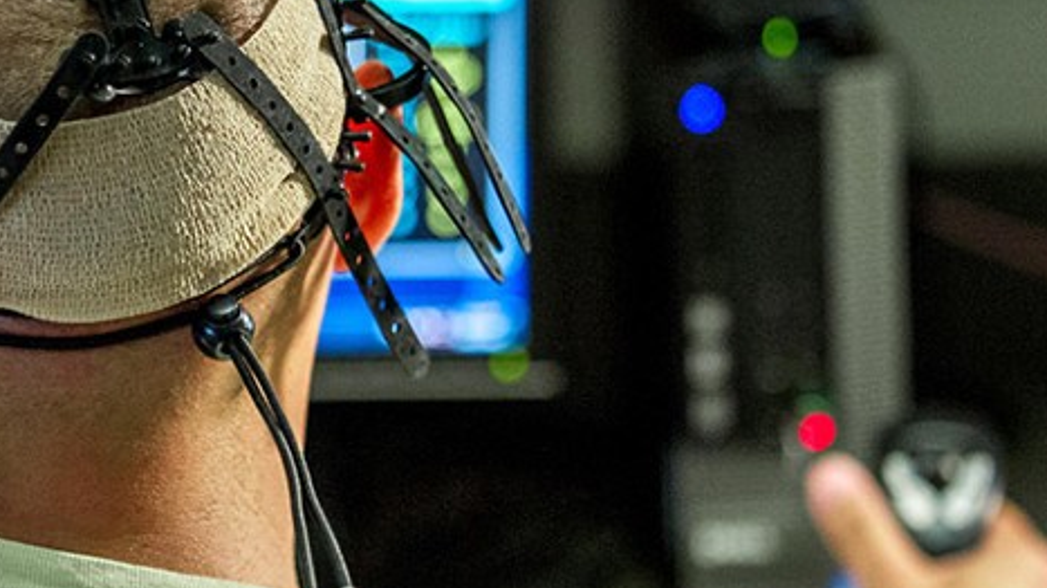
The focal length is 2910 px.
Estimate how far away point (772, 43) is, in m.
1.284
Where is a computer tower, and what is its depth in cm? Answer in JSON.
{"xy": [761, 279], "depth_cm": 128.4}
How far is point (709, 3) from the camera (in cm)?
130.8
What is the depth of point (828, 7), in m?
1.291
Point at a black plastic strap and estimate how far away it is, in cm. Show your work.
Location: (317, 180)
Endpoints: (200, 14), (424, 369)
Apparent size = √((424 − 200)² + (369 − 14)²) = 420 px
Real size ≈ 11.7 cm
Depth = focal length × real size / apparent size = 2910 × 11.7 / 420 = 81.1 cm
